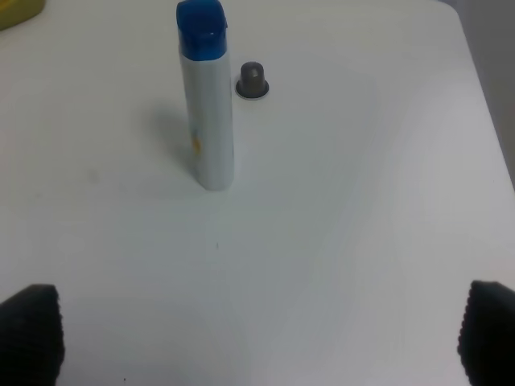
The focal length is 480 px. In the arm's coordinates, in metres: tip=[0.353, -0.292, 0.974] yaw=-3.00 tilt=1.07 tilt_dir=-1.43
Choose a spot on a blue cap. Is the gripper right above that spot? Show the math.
Blue cap: pixel (203, 32)
Where the gripper would land: below the image
Offset right in the image ≈ -0.037 m
Offset up in the image ≈ 0.228 m
Image right, in the arm's axes = (cos(yaw), sin(yaw)) = (cos(-3.00), sin(-3.00)) = (-0.990, -0.141)
Image up, in the arm's axes = (-sin(yaw), cos(yaw)) = (0.141, -0.990)
Move = offset right × image right + offset up × image up = -0.037 × (-0.990, -0.141) + 0.228 × (0.141, -0.990) = (0.069, -0.221) m
Target = tip + move = (0.353, -0.292) + (0.069, -0.221) = (0.422, -0.513) m
Length of the move = √(0.069² + (-0.221)²) = 0.232 m
Lined up (within 0.02 m)? 0.232 ≥ 0.02, so no
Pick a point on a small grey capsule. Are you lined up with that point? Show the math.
Small grey capsule: pixel (252, 80)
Where the gripper would land: below the image
Offset right in the image ≈ -0.006 m
Offset up in the image ≈ 0.356 m
Image right, in the arm's axes = (cos(yaw), sin(yaw)) = (cos(-3.00), sin(-3.00)) = (-0.990, -0.141)
Image up, in the arm's axes = (-sin(yaw), cos(yaw)) = (0.141, -0.990)
Move = offset right × image right + offset up × image up = -0.006 × (-0.990, -0.141) + 0.356 × (0.141, -0.990) = (0.056, -0.352) m
Target = tip + move = (0.353, -0.292) + (0.056, -0.352) = (0.409, -0.644) m
Length of the move = √(0.056² + (-0.352)²) = 0.356 m
Lined up (within 0.02 m)? 0.356 ≥ 0.02, so no
